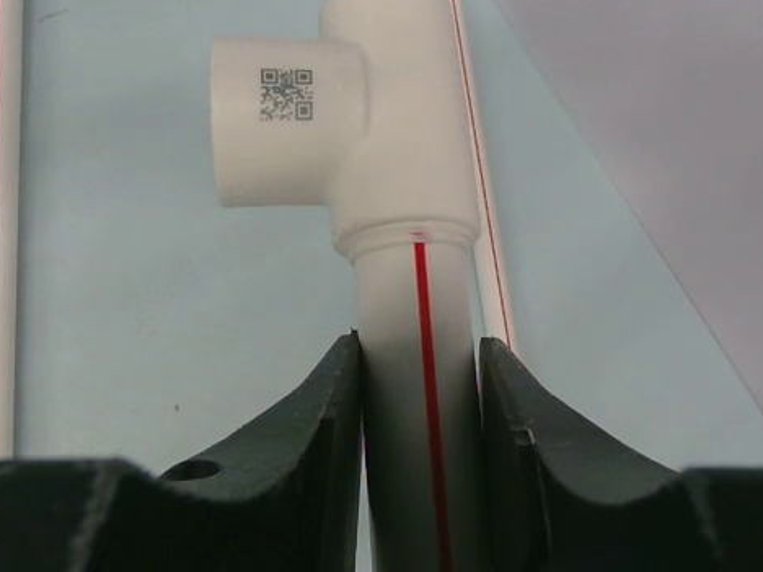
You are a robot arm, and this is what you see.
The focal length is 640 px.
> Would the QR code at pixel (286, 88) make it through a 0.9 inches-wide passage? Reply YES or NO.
YES
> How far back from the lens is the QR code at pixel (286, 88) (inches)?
5.7 inches
